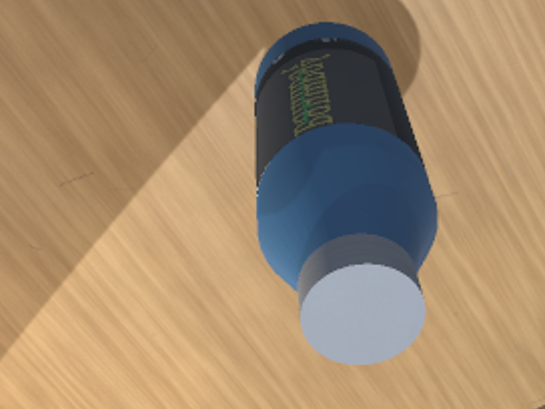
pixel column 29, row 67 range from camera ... 33.9 cm.
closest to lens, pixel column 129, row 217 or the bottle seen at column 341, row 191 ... The bottle seen at column 341, row 191.
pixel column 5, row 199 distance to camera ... 36.6 cm.
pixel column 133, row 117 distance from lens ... 35.0 cm.
